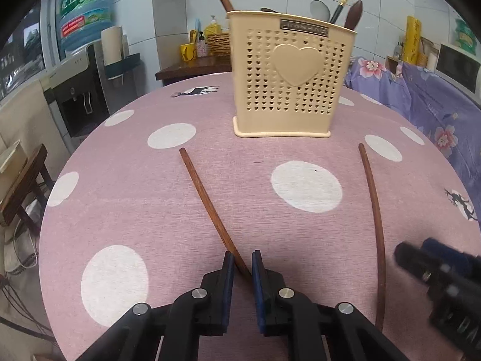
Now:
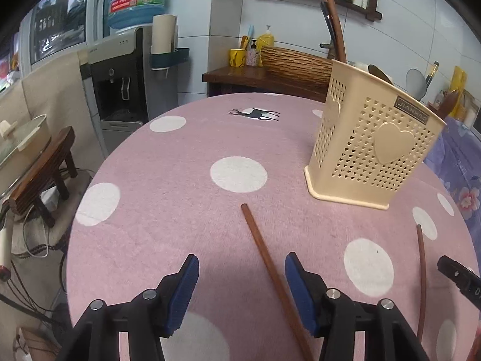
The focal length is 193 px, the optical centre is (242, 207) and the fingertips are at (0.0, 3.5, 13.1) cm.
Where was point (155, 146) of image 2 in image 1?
[107, 136]
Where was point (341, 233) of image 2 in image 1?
[268, 159]
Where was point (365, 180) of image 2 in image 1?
[286, 107]
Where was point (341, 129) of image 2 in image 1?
[237, 64]
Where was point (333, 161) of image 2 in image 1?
[243, 96]
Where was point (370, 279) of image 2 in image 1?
[307, 195]
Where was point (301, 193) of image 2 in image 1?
[227, 136]
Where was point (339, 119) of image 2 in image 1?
[233, 57]
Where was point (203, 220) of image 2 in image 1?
[137, 174]
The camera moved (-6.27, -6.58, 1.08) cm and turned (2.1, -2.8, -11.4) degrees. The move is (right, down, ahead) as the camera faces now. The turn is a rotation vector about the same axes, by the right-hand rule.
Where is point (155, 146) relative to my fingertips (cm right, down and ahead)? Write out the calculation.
Match in image 1: (107, 136)
Lens distortion: too large to triangulate
Depth ≈ 27.0 cm
Right of the camera ≈ -13.7 cm
Down from the camera ≈ -9.5 cm
From the fingertips = (right, down, depth) - fingertips = (-13.7, -9.5, 27.0) - (0.0, 3.5, 13.1) = (-13.7, -13.0, 13.9) cm
Is that point where the fingertips would close? no
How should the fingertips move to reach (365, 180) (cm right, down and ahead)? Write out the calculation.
Match in image 1: (286, 107)
Lens distortion: too large to triangulate
Depth ≈ 19.3 cm
Right of the camera ≈ 14.6 cm
Down from the camera ≈ -3.3 cm
From the fingertips = (right, down, depth) - fingertips = (14.6, -3.3, 19.3) - (0.0, 3.5, 13.1) = (14.6, -6.8, 6.2) cm
Is that point where the fingertips would close? no
